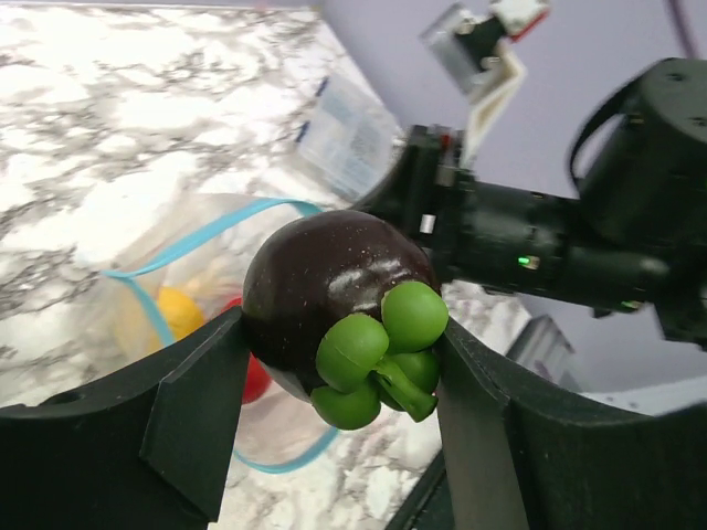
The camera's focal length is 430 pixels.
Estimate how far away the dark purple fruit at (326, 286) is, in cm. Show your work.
Physical size ≈ 5.9 cm
Endpoints: (251, 349), (396, 229)
Apparent size = √((396 − 251)² + (349 − 229)²) = 188 px
Distance from the camera = focal length × physical size / apparent size = 430 × 5.9 / 188 = 13.5 cm
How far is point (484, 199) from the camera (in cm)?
22.1
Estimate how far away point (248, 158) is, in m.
0.571
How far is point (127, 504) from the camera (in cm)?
7.2
